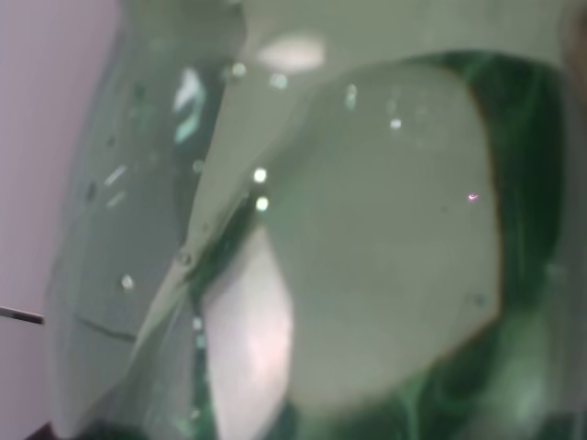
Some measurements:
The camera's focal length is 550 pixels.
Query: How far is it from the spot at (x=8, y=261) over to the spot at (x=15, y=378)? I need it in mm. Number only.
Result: 88
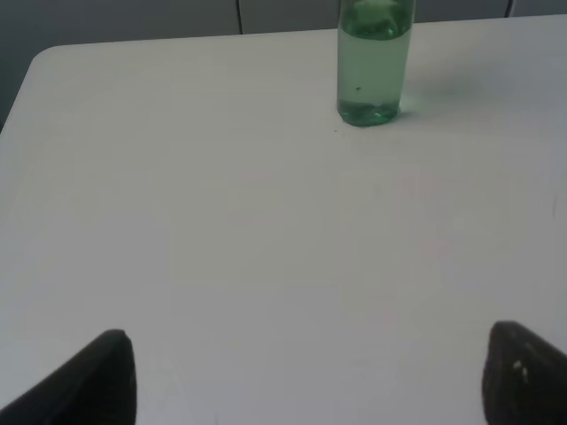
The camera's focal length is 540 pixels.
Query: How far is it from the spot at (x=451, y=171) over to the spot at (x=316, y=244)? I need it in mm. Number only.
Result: 153
